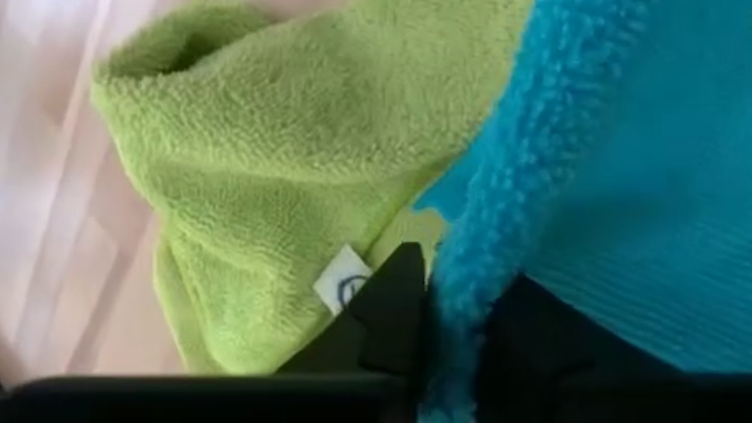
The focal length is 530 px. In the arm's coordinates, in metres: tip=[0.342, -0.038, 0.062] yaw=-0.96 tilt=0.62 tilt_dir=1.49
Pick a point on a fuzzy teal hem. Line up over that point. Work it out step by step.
Fuzzy teal hem: at (510, 221)
Where the gripper would land: (520, 242)
Error right in the picture ~ 0.023 m
Error up in the picture ~ 0.012 m
Picture right, in the arm's axes = (cos(yaw), sin(yaw)) = (cos(-0.96), sin(-0.96)) = (0.574, -0.819)
Picture up, in the arm's axes = (-sin(yaw), cos(yaw)) = (0.819, 0.574)
Move = error right * picture right + error up * picture up = 0.023 * (0.574, -0.819) + 0.012 * (0.819, 0.574) = (0.023, -0.012) m
New position = tip + move = (0.342, -0.038) + (0.023, -0.012) = (0.365, -0.050) m
Distance to move = sqrt(0.023**2 + (-0.012)**2) = 0.026 m
Lined up before the move (within 0.02 m)? 0.026 >= 0.02, so no
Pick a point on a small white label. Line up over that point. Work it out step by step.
Small white label: at (341, 280)
Where the gripper would land: (520, 242)
Error right in the picture ~ -0.056 m
Error up in the picture ~ -0.013 m
Picture right, in the arm's axes = (cos(yaw), sin(yaw)) = (cos(-0.96), sin(-0.96)) = (0.574, -0.819)
Picture up, in the arm's axes = (-sin(yaw), cos(yaw)) = (0.819, 0.574)
Move = error right * picture right + error up * picture up = -0.056 * (0.574, -0.819) + (-0.013) * (0.819, 0.574) = (-0.043, 0.038) m
New position = tip + move = (0.342, -0.038) + (-0.043, 0.038) = (0.299, 0.000) m
Distance to move = sqrt((-0.043)**2 + 0.038**2) = 0.057 m
Lined up before the move (within 0.02 m)? 0.057 >= 0.02, so no
